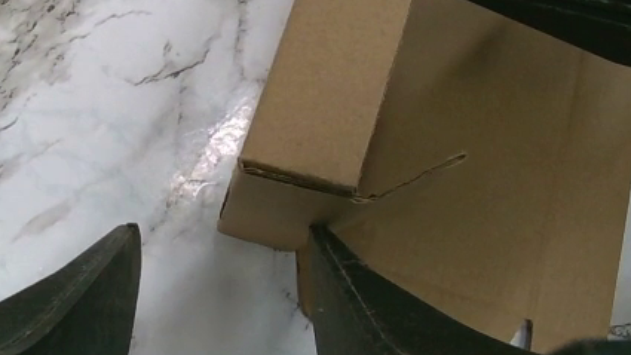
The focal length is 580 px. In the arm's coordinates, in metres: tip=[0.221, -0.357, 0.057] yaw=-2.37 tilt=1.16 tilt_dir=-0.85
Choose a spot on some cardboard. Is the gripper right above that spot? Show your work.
Cardboard: at (459, 141)
Where the gripper would land: (212, 260)
Offset right in the image ≈ 0.087 m
Offset up in the image ≈ 0.042 m
Image right, in the arm's axes = (cos(yaw), sin(yaw)) = (cos(-2.37), sin(-2.37)) = (-0.717, -0.697)
Image up, in the arm's axes = (-sin(yaw), cos(yaw)) = (0.697, -0.717)
Move = offset right × image right + offset up × image up = 0.087 × (-0.717, -0.697) + 0.042 × (0.697, -0.717) = (-0.033, -0.091) m
New position = tip + move = (0.221, -0.357) + (-0.033, -0.091) = (0.188, -0.448) m
Length of the move = √((-0.033)² + (-0.091)²) = 0.097 m
Lined up (within 0.02 m)? 0.097 ≥ 0.02, so no
